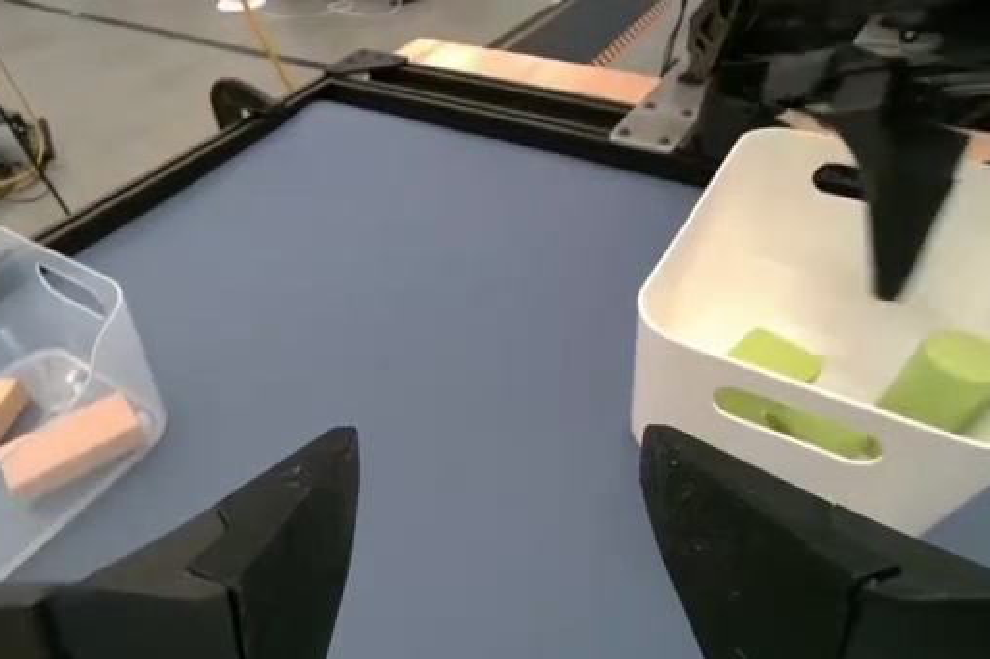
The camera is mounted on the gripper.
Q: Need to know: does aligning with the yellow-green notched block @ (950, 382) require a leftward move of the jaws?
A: no
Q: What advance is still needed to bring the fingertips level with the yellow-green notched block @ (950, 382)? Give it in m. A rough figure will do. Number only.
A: 0.12
